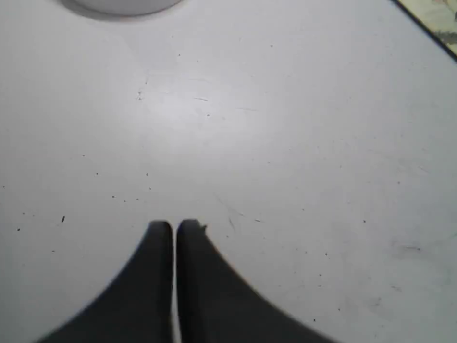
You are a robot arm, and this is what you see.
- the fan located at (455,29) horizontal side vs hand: right
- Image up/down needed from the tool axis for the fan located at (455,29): up
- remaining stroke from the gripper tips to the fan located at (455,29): 0.258m
